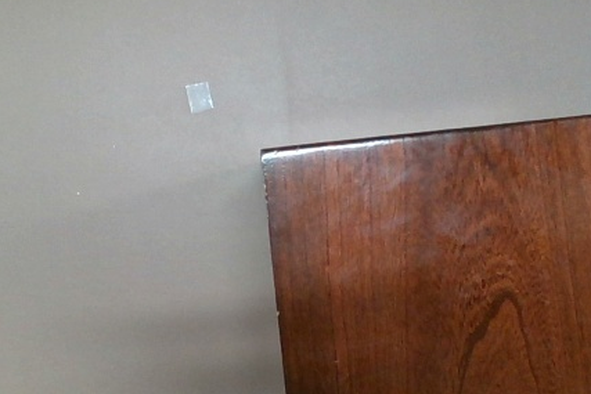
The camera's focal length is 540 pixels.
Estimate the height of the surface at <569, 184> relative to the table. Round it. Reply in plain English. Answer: Measured up from the table, the surface at <569, 184> is at 21 centimetres.
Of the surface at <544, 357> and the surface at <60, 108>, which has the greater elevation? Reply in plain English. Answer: Of the surface at <544, 357> and the surface at <60, 108>, the surface at <544, 357> is higher.
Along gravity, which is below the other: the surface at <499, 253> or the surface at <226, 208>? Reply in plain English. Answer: Of the surface at <499, 253> and the surface at <226, 208>, the surface at <226, 208> is lower.
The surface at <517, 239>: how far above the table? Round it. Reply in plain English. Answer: The surface at <517, 239> is 21 centimetres above the table.
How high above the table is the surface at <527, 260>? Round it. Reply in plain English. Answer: Measured up from the table, the surface at <527, 260> is at 21 centimetres.
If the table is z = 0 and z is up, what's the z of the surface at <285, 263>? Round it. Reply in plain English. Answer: Relative to the table, the height of the surface at <285, 263> is 21 centimetres.
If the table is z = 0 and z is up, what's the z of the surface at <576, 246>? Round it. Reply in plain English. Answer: Measured up from the table, the surface at <576, 246> is at 21 centimetres.
